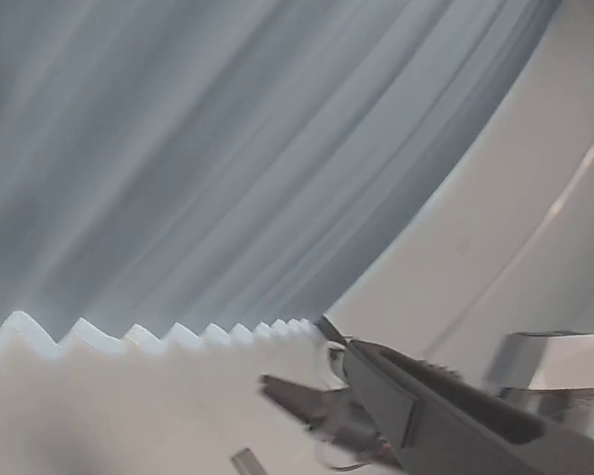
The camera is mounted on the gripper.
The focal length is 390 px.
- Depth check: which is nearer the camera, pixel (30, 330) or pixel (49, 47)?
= pixel (49, 47)
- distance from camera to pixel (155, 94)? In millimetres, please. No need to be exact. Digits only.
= 490
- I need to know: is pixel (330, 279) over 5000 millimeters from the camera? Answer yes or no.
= No
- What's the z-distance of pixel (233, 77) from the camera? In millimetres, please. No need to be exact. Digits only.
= 654
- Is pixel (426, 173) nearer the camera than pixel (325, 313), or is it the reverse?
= pixel (426, 173)
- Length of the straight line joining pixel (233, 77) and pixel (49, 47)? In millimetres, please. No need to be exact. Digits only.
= 380
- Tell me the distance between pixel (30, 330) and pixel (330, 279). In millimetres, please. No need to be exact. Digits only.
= 1377
